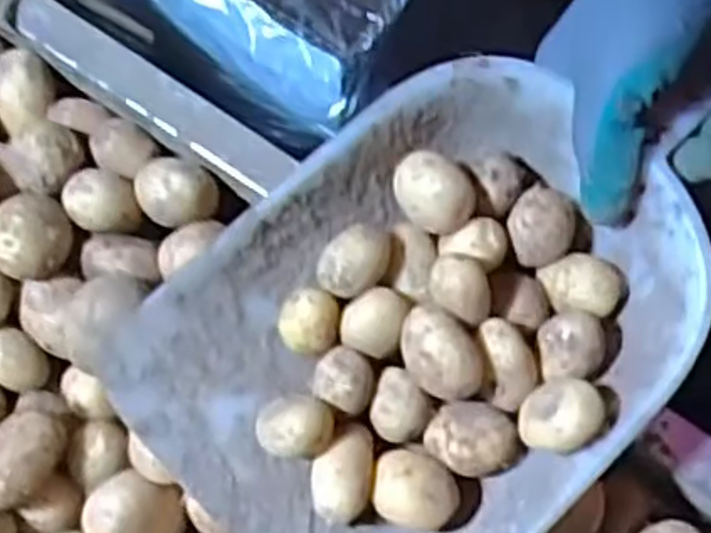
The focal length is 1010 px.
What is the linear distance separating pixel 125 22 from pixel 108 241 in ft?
0.488

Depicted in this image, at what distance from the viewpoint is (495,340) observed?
1.455 ft

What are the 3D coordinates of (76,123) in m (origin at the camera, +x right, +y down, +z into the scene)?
(-0.153, -0.078, 0.557)

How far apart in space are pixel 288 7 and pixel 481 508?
10.90 inches

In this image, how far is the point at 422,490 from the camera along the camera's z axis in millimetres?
430

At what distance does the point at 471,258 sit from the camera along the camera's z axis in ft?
1.466

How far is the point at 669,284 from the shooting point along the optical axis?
0.457 meters

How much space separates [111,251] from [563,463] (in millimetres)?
258

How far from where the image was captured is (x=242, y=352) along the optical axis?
0.459 meters

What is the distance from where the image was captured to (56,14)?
1.800 ft

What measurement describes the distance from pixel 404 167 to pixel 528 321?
9.2cm

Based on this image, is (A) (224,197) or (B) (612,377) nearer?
(B) (612,377)

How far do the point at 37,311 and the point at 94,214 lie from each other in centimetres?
6.0

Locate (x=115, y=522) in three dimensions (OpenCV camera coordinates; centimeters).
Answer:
(-11.5, 12.2, 48.5)

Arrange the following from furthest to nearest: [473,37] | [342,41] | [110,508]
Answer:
[473,37]
[342,41]
[110,508]

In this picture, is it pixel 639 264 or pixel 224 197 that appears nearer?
pixel 639 264

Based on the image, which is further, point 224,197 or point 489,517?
point 224,197

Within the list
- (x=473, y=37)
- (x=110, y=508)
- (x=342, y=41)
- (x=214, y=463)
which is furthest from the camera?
(x=473, y=37)

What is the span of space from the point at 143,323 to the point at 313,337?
7.5 centimetres

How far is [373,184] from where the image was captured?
1.543 feet

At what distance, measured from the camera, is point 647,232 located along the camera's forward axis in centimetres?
46.3

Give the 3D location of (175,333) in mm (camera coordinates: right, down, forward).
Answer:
(-80, 30, 451)

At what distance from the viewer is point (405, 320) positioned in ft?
1.463
